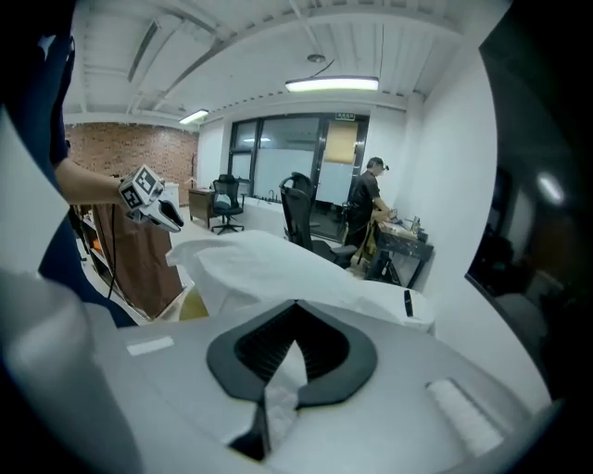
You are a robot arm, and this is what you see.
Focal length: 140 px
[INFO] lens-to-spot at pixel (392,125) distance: 1.71 m.
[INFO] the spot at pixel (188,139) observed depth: 3.16 m.
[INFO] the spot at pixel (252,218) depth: 2.74 m.
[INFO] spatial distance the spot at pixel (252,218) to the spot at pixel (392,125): 3.07 m.
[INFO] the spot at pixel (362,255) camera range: 2.05 m.
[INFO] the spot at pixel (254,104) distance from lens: 2.49 m.
